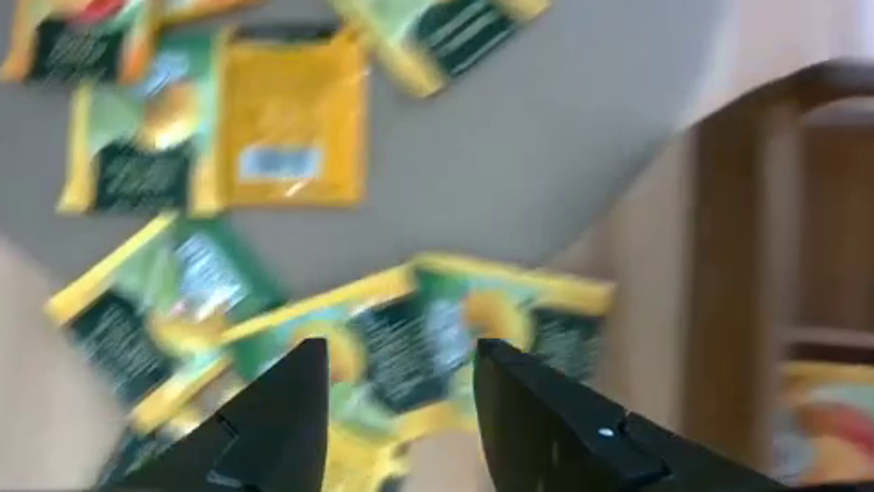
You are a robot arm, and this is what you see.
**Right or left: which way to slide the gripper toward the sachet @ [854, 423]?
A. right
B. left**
A

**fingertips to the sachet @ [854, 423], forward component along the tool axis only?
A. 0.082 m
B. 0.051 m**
A

